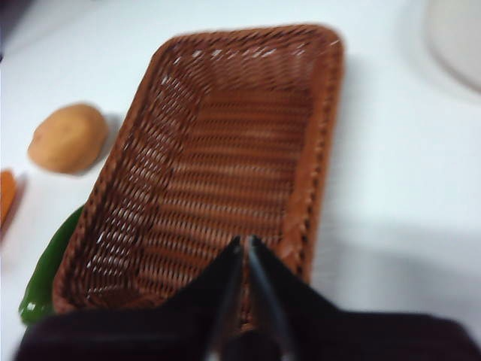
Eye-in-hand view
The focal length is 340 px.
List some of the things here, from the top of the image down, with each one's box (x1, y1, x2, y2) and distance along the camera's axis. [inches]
1. brown wicker basket: [53, 25, 343, 313]; 13.7 in
2. brown potato: [28, 104, 108, 174]; 13.9 in
3. orange carrot: [0, 170, 16, 226]; 16.0 in

